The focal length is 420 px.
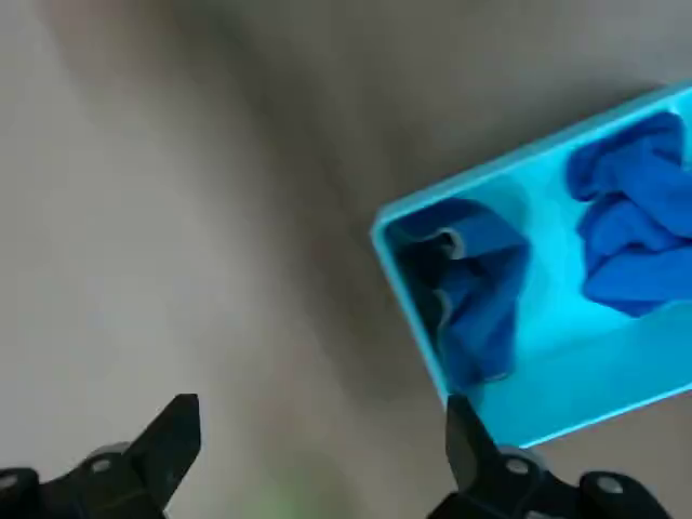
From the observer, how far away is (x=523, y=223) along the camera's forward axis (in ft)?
1.347

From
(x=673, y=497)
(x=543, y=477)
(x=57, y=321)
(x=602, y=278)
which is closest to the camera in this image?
(x=543, y=477)

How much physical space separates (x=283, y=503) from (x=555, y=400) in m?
0.335

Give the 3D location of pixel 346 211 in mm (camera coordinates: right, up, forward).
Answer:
(-1, 53, 408)

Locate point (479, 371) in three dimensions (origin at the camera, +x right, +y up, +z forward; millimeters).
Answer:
(136, -110, 433)

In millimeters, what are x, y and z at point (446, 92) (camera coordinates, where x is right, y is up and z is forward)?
(89, 158, 380)

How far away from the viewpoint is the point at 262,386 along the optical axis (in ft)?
1.506

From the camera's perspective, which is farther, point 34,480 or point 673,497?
point 673,497

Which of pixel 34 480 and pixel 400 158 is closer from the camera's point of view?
pixel 34 480

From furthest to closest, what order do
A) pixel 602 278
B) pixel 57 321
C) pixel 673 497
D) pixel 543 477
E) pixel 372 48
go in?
pixel 673 497
pixel 57 321
pixel 602 278
pixel 372 48
pixel 543 477

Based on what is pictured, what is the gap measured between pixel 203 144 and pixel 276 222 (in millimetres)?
97

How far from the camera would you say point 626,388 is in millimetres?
377

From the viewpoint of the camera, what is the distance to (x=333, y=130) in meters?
0.387

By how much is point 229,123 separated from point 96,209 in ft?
0.509

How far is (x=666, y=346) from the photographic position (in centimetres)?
39.6

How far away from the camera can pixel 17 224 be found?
404mm

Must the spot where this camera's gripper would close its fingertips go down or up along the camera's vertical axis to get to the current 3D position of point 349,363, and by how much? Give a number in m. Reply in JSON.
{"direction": "down", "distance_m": 0.056}

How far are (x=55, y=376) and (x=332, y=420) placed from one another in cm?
30.5

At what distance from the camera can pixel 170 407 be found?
0.129 meters

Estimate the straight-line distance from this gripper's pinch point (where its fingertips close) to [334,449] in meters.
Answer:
0.366

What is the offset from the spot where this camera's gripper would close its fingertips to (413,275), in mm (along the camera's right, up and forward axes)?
(69, 42, 232)

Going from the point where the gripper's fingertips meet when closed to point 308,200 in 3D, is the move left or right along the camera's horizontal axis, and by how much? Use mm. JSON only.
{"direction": "left", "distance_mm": 29}

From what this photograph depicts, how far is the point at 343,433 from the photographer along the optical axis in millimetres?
478

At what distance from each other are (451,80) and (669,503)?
22.27 inches

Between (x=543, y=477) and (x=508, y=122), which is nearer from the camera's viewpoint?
(x=543, y=477)

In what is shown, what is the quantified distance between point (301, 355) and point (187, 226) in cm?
17.6

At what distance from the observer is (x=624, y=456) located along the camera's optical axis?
0.494 meters
